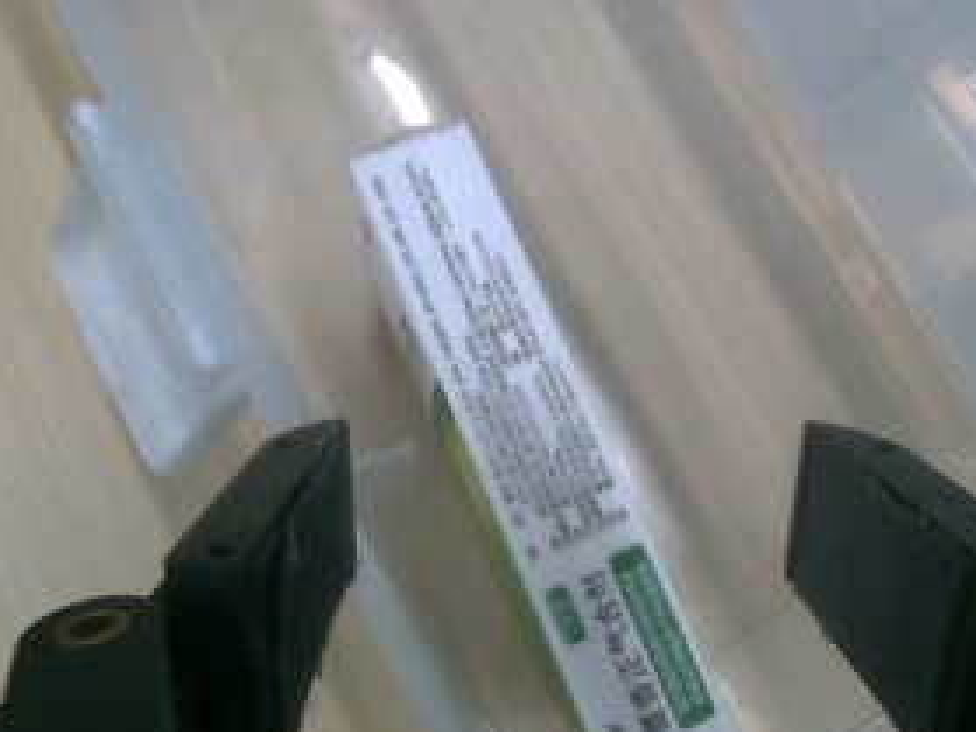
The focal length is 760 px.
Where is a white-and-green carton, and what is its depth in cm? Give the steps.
Pixel: (533, 450)
Opposite edges: (474, 488), (604, 428)
Size in pixels = sqrt((604 - 474)**2 + (488 - 428)**2) = 143 px
Actual size ~ 2.9 cm
Distance from the camera = focal length * actual size / size in pixels = 760 * 2.9 / 143 = 15.4 cm
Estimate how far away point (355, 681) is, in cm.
23.4
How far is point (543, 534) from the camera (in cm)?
14.9
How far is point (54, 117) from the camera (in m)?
0.255
